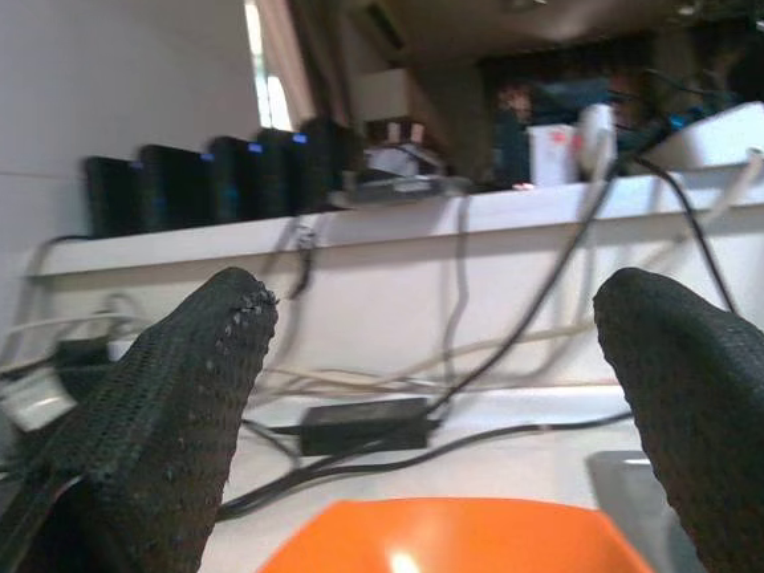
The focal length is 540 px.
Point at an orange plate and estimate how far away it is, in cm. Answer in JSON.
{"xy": [401, 537], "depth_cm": 30.4}
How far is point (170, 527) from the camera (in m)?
0.064
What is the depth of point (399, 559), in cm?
29.8
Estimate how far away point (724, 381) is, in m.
0.066
